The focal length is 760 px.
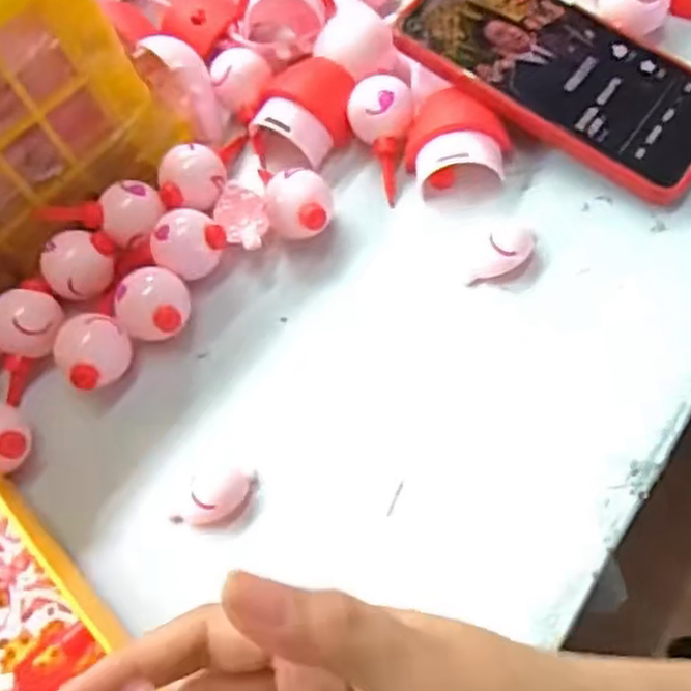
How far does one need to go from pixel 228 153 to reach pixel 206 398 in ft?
0.479

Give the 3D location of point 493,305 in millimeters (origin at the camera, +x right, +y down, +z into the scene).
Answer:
(70, -19, 363)

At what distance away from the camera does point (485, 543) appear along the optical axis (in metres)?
0.312

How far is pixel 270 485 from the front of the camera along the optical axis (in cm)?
34.2

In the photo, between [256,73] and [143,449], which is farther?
[256,73]

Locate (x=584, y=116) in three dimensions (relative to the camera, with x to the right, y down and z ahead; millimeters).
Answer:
(116, -111, 371)

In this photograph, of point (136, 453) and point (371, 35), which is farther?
point (371, 35)

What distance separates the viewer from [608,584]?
65.7 centimetres

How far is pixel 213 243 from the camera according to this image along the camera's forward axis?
0.374 meters

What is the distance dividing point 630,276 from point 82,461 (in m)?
0.271

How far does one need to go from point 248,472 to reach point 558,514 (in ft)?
0.441

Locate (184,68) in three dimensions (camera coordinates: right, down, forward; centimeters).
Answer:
(-8.3, -14.3, 39.5)

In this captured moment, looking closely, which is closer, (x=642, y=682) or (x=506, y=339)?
(x=642, y=682)

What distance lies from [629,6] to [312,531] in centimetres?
30.6

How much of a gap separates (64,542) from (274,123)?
22.9 cm

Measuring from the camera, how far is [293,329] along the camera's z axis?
373mm

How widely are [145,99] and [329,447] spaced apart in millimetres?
204

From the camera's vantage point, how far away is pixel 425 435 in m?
0.340

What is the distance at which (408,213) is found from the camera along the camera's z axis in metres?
0.390

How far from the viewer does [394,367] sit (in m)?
0.359

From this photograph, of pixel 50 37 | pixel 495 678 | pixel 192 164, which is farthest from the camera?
pixel 192 164

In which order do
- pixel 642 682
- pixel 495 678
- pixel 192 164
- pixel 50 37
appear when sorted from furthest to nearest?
pixel 192 164, pixel 50 37, pixel 642 682, pixel 495 678

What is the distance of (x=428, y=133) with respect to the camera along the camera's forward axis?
0.387 meters
